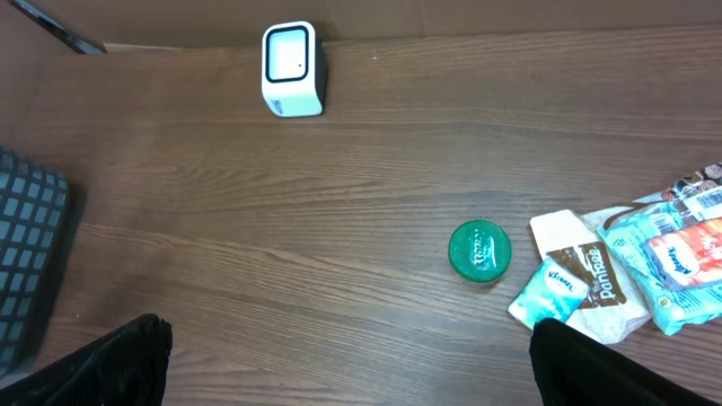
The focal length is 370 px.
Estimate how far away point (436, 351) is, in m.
0.445
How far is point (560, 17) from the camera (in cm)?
51.6
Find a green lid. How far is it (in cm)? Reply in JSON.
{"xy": [480, 248], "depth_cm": 38.7}
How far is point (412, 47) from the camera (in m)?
0.592
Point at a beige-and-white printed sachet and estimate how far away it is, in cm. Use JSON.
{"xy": [584, 268], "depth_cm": 40.2}
